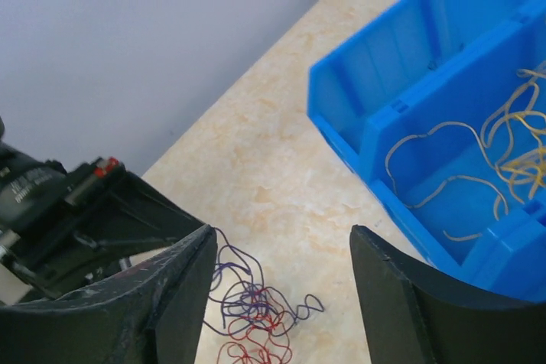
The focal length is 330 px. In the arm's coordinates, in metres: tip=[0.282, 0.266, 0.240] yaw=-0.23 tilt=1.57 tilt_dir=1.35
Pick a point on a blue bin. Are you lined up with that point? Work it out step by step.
Blue bin: pixel (450, 34)
Going straight down, the gripper lands at: (398, 348)
Gap right in the image ≈ 0.157 m
Gap up in the image ≈ 0.368 m
Image right, in the arm's axes = (cos(yaw), sin(yaw)) = (cos(-0.23), sin(-0.23)) = (0.974, -0.228)
Image up, in the arm's axes = (-sin(yaw), cos(yaw)) = (0.228, 0.974)
Move = gap right × image right + gap up × image up = 0.157 × (0.974, -0.228) + 0.368 × (0.228, 0.974) = (0.237, 0.323) m
Target = tip + move = (0.282, 0.266) + (0.237, 0.323) = (0.519, 0.589) m
Distance to move = √(0.237² + 0.323²) = 0.401 m
Lined up (within 0.02 m)? 0.401 ≥ 0.02, so no
